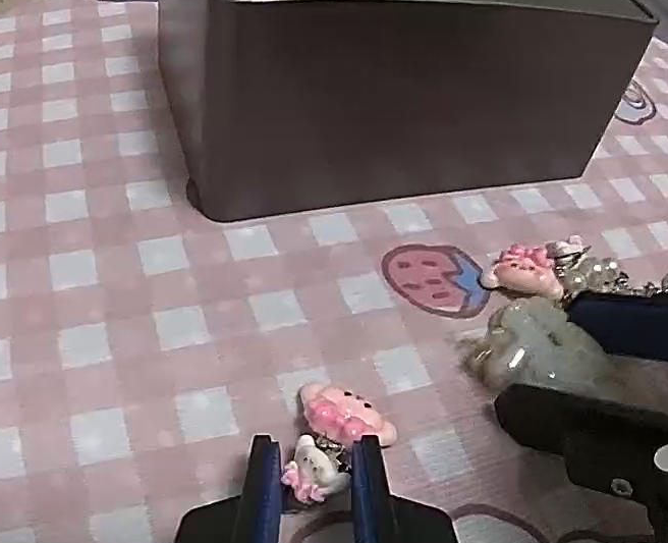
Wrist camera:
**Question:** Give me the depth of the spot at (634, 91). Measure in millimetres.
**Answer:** 277 millimetres.

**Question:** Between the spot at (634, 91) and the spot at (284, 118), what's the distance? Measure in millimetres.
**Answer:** 210 millimetres.

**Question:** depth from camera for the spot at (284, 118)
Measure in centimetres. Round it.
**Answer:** 15 centimetres.

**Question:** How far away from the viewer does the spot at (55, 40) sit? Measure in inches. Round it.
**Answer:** 9 inches.

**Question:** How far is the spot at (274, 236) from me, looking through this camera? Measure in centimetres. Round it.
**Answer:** 17 centimetres.

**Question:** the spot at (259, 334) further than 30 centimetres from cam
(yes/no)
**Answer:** No.

